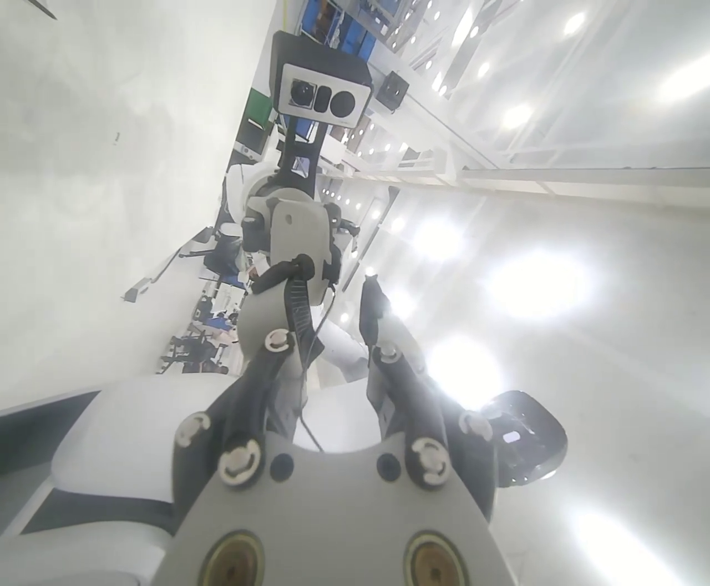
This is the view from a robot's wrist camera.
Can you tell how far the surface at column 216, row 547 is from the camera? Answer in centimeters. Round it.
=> 5 cm
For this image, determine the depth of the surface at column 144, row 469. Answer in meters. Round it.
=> 0.28 m
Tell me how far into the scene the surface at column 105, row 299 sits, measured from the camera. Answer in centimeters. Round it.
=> 31 cm
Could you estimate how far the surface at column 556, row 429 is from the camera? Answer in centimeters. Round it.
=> 53 cm
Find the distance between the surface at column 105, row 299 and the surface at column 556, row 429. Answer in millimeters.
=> 835 mm
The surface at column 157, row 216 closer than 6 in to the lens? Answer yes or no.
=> no
